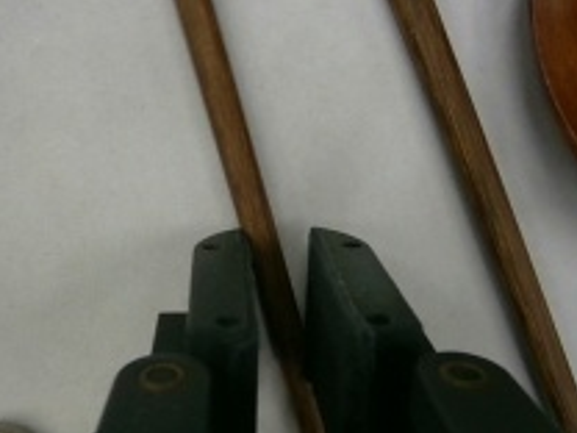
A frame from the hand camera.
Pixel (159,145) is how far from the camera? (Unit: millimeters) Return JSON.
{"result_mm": 107}
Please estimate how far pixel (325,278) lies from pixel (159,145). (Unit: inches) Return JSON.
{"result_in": 1.7}
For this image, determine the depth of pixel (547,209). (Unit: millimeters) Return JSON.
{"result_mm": 117}
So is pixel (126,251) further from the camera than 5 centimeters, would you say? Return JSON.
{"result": true}
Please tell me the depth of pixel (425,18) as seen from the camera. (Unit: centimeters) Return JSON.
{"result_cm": 11.2}
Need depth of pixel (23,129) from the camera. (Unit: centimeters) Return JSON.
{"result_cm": 10.4}
